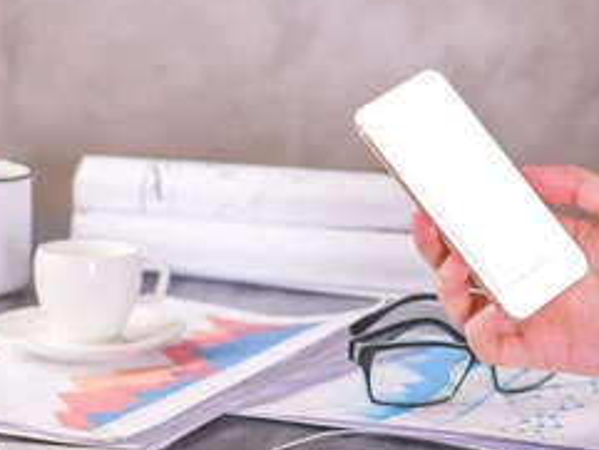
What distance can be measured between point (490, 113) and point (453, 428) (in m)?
0.72

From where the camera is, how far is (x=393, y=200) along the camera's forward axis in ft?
4.27

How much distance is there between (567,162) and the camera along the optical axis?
5.13 ft

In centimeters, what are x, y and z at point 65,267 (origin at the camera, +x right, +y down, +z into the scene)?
(-15, 3, 106)

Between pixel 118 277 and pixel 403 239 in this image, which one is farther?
pixel 403 239

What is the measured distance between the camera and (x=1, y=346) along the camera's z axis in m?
1.06

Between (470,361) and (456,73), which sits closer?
(470,361)

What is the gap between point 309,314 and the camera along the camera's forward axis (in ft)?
4.00

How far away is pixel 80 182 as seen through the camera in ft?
4.51

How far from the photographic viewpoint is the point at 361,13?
158 centimetres

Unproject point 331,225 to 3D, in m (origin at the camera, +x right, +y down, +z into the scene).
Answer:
(0.03, 0.00, 1.31)

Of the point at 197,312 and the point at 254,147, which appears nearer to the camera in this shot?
the point at 197,312

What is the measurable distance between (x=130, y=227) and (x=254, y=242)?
0.37ft

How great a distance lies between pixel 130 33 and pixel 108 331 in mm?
630

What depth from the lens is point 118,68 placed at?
1644mm

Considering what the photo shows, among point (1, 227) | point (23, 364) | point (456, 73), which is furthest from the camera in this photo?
point (456, 73)

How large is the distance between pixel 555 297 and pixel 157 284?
0.42 meters

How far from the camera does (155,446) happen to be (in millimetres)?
864

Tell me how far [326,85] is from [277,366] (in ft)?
2.06

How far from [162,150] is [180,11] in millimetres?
146

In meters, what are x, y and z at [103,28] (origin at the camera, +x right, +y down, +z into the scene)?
(-0.20, -0.20, 1.64)

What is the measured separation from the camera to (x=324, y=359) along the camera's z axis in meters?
1.07

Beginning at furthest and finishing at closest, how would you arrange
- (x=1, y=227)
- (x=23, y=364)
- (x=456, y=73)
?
1. (x=456, y=73)
2. (x=1, y=227)
3. (x=23, y=364)
